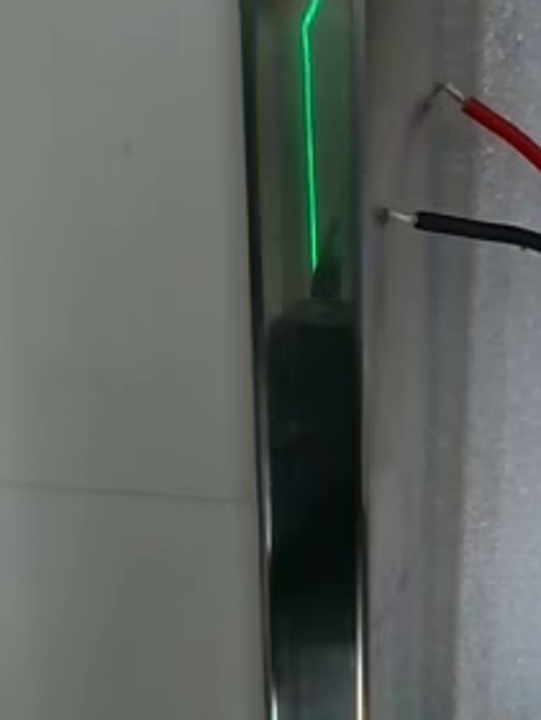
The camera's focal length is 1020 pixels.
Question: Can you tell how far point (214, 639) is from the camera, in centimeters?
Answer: 15.3 centimeters.

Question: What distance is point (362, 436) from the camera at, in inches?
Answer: 4.0 inches.

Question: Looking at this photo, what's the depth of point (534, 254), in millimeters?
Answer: 118 millimeters.

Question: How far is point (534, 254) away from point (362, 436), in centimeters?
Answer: 3.4 centimeters.

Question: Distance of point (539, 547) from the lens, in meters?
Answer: 0.129 meters.

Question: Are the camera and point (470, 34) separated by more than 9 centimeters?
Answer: Yes.

